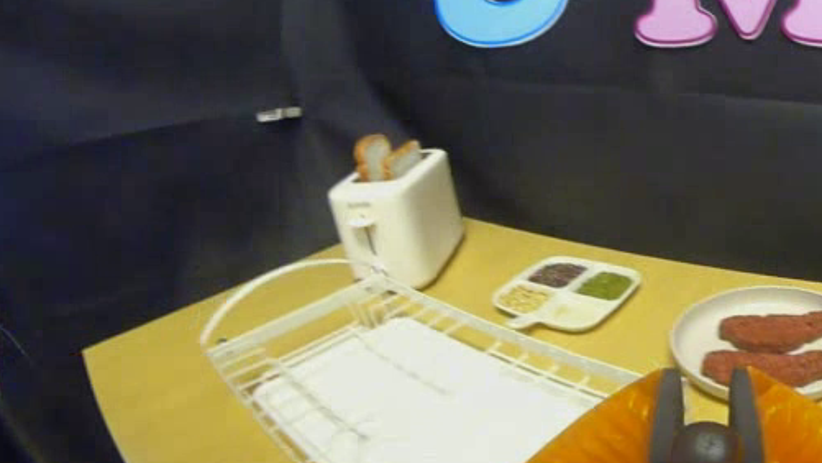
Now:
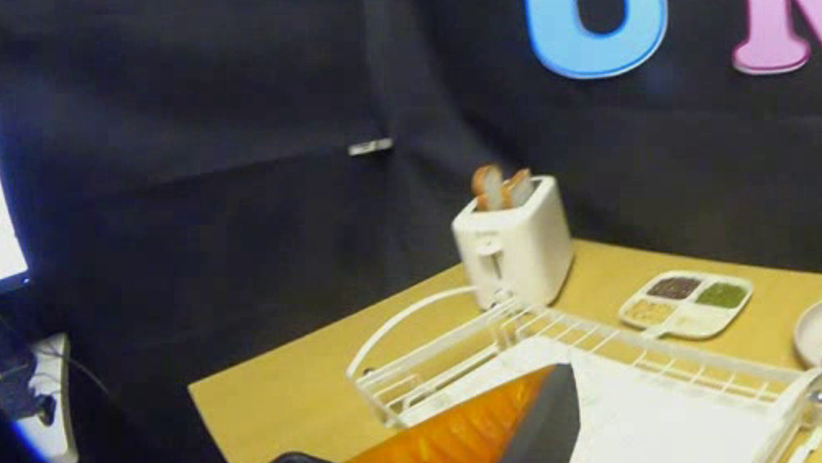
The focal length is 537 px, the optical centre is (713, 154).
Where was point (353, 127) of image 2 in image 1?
[264, 93]
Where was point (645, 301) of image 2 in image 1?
[523, 287]
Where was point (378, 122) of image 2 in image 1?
[288, 89]
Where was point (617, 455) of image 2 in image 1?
[455, 451]
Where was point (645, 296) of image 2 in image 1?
[524, 282]
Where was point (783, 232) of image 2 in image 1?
[680, 220]
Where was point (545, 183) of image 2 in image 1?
[433, 155]
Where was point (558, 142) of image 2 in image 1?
[457, 114]
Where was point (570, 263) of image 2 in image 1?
[457, 243]
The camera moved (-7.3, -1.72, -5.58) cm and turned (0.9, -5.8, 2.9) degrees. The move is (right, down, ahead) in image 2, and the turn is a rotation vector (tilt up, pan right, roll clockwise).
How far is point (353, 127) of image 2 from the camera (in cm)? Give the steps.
In image 1: (264, 93)
Lens distortion: too large to triangulate
Depth by eye ≈ 93.1 cm
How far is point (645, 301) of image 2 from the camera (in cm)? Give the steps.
In image 1: (523, 287)
Lens distortion: too large to triangulate
Depth by eye ≈ 68.7 cm
